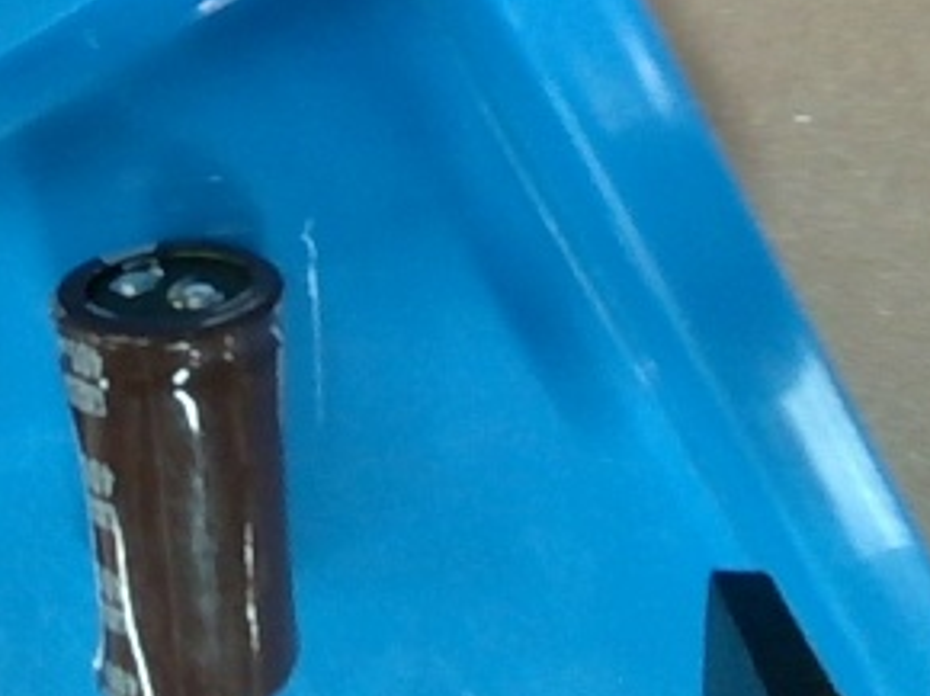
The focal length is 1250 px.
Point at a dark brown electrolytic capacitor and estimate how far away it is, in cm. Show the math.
Location: (181, 473)
Edge pixels: (84, 490), (286, 482)
Apparent span = sqrt((286 - 84)^2 + (490 - 482)^2) = 202 px
Physical span: about 2.6 cm
Depth = focal length * physical span / apparent span = 1250 * 2.6 / 202 = 16.1 cm
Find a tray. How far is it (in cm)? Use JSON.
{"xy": [665, 219], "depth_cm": 13.8}
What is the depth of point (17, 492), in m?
0.191
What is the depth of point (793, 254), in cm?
17.4
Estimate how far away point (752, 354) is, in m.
0.144
